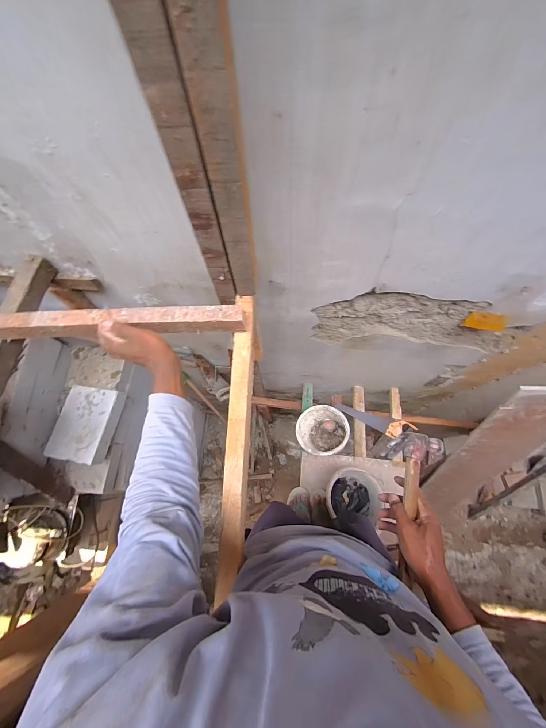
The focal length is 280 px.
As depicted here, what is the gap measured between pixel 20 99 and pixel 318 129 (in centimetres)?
41.6

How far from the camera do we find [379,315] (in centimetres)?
85.9

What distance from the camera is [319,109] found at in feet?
1.209

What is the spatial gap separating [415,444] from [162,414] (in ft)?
1.440

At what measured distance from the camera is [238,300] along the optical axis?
608mm

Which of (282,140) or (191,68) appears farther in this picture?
(282,140)

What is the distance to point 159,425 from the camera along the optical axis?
43.9cm

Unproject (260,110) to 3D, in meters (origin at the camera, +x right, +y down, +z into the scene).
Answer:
(-0.016, -0.337, 0.371)

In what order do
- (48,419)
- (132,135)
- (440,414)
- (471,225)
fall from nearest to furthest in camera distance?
1. (132,135)
2. (471,225)
3. (48,419)
4. (440,414)

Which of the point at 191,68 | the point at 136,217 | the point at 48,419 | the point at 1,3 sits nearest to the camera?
the point at 191,68

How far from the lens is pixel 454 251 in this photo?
1.886 ft

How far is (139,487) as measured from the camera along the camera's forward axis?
1.273 ft

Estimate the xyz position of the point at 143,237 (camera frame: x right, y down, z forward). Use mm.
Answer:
(-289, -282, 621)

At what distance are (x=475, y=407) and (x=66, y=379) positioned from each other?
6.714ft

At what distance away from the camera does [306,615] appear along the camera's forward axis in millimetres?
241

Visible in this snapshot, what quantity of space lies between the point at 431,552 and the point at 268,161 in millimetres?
658

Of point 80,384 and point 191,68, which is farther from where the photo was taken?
point 80,384

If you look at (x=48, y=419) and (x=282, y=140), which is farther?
(x=48, y=419)

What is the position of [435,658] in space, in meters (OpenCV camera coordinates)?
(0.135, 0.245, 0.232)

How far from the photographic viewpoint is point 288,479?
8.042ft

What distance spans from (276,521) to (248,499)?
5.947 feet

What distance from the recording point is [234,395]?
0.531 m

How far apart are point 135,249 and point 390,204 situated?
557 millimetres
